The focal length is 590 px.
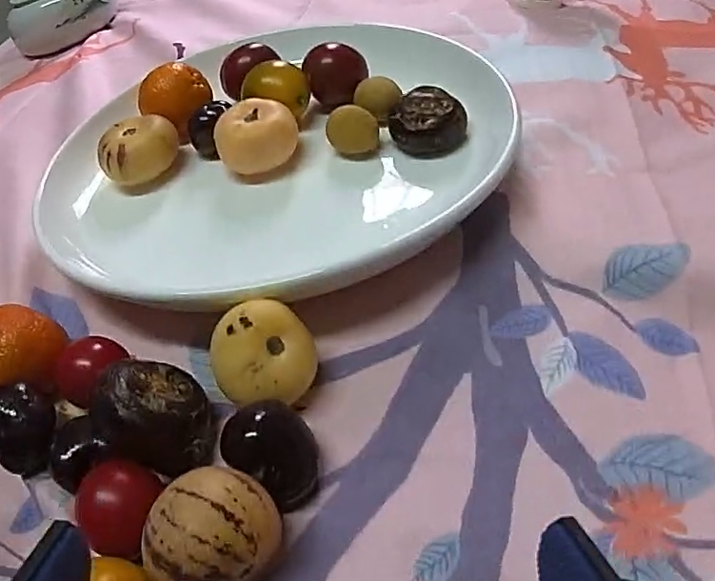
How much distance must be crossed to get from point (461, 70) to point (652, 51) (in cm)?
16.4

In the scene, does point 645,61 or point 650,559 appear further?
point 645,61

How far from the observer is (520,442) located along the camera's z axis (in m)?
0.187

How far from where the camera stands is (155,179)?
317 millimetres

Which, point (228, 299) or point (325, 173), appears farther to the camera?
point (325, 173)

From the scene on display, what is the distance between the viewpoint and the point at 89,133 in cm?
32.8

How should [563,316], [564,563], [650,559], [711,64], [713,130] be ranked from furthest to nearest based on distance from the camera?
[711,64], [713,130], [563,316], [650,559], [564,563]

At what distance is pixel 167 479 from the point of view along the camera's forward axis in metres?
0.183

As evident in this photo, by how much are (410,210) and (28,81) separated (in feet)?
1.606

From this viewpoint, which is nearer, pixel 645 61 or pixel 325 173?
pixel 325 173

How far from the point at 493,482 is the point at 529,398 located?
3.5cm

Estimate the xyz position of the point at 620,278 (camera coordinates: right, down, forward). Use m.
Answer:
(0.108, -0.007, 0.225)

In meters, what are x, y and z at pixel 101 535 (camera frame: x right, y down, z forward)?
(-0.080, 0.075, 0.159)

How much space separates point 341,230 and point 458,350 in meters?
0.080

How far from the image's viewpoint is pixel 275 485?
16.9 cm

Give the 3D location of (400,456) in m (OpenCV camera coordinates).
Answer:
(0.015, 0.055, 0.190)

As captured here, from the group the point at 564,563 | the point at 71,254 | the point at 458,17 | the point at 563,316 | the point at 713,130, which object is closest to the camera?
the point at 564,563

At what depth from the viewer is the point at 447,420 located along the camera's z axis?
0.197 metres

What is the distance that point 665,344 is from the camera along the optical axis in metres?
0.205

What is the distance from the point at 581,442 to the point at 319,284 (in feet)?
0.352

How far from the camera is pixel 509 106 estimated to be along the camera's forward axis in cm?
27.3

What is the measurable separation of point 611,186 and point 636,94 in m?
0.103

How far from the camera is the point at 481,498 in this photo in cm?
17.5
